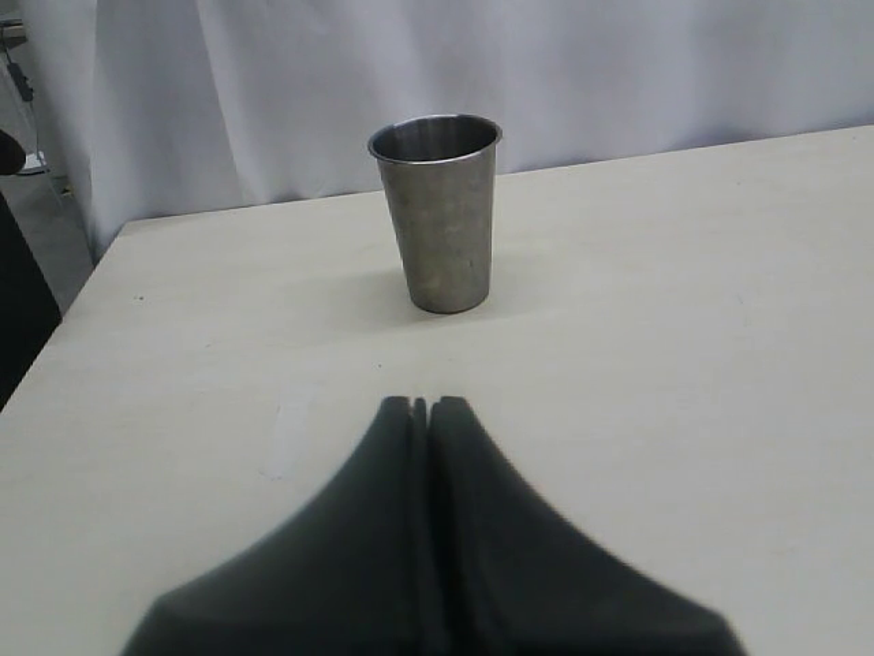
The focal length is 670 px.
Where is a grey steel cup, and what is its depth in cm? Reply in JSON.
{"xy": [454, 272], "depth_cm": 46.6}
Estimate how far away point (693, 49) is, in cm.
65.0
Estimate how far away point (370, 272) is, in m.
0.544
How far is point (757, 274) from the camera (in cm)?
48.2
